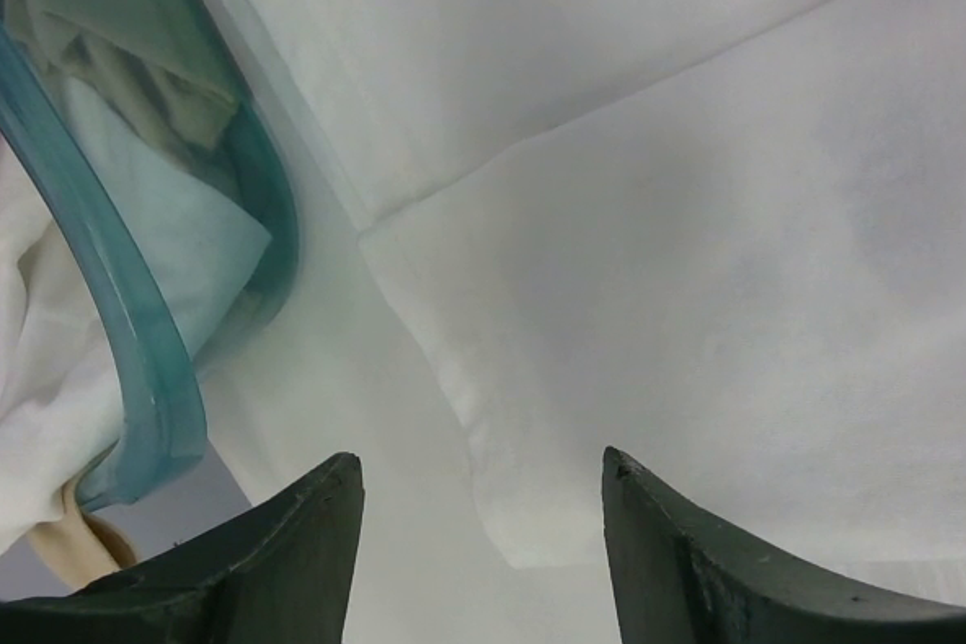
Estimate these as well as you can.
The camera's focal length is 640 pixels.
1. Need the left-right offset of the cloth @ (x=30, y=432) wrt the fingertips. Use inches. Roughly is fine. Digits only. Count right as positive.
-6
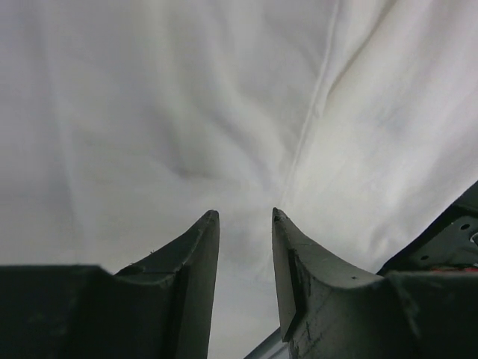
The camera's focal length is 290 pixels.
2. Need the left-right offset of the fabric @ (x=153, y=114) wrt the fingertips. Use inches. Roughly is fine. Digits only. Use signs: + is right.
-2
